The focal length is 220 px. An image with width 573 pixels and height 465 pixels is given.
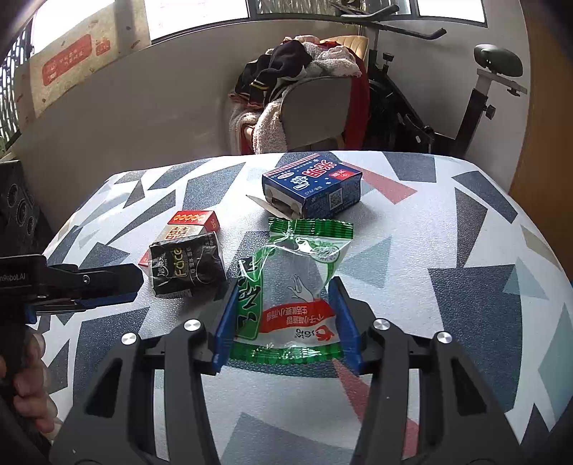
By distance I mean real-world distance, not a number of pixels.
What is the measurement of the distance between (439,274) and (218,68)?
1209 mm

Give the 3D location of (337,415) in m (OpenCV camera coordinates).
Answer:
(0.030, 0.111, 0.094)

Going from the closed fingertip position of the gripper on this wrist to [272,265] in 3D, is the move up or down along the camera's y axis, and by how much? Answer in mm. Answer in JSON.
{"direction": "up", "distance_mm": 19}

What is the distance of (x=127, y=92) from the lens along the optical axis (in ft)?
2.35

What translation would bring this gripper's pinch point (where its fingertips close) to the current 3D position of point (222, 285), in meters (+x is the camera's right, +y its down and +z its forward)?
(-0.057, 0.013, 0.053)

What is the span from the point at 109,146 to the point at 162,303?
1.17 m

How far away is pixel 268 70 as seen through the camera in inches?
23.40

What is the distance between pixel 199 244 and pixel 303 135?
630 millimetres

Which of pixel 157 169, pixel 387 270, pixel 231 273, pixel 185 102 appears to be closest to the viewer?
pixel 387 270

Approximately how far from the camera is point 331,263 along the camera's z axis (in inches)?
4.16

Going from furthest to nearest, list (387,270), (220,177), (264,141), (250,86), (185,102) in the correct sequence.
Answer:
(185,102)
(250,86)
(264,141)
(220,177)
(387,270)

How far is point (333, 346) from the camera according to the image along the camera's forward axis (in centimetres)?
9.1

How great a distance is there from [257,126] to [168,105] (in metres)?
0.62

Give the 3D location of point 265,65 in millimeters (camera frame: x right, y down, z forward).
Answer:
(-93, -708, 761)

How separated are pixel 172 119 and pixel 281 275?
3.834 feet

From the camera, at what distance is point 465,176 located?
0.879 feet

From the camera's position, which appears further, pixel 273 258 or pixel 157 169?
pixel 157 169

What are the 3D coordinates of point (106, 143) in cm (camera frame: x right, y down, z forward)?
(-95.3, -45.6, 80.7)

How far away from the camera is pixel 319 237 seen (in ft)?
0.40

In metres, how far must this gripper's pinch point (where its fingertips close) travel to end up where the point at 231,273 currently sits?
0.08

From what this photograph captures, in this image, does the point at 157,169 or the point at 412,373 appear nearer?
the point at 412,373

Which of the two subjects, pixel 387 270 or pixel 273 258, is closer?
pixel 273 258

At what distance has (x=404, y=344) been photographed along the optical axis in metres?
0.06

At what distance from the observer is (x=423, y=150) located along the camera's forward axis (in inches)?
25.74

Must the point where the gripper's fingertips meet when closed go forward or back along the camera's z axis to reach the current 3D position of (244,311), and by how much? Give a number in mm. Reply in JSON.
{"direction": "back", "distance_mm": 27}

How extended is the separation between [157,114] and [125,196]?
78.0 cm

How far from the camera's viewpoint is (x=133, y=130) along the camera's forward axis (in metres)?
0.85
